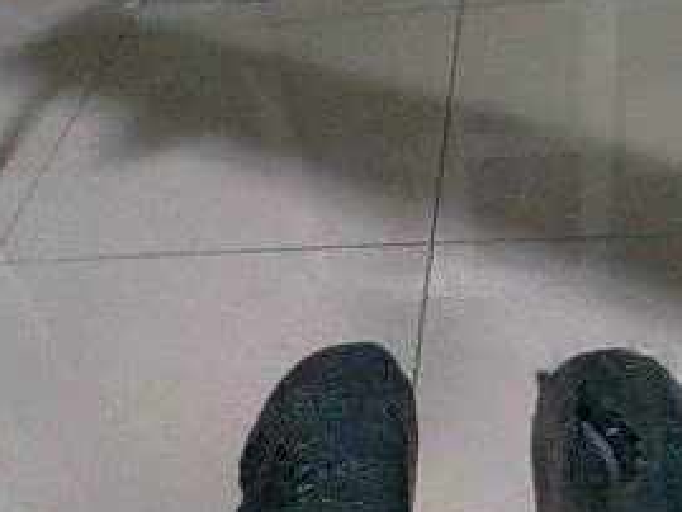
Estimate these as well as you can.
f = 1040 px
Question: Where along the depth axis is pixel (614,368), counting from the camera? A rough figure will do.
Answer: 9cm.

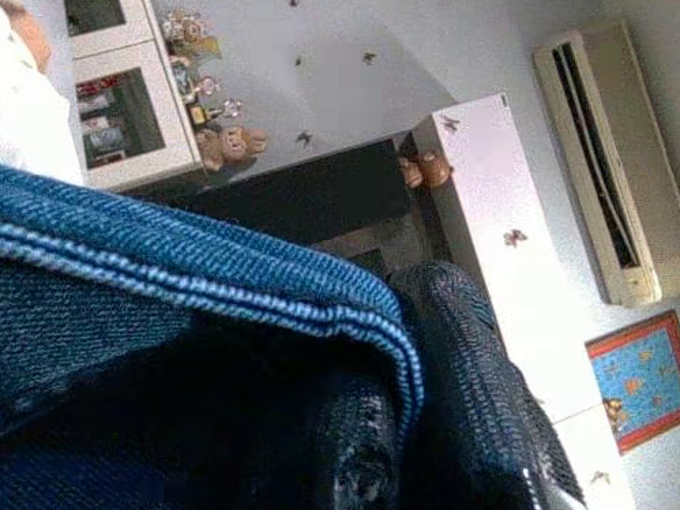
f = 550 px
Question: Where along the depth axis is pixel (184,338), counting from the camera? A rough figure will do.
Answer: 8cm.

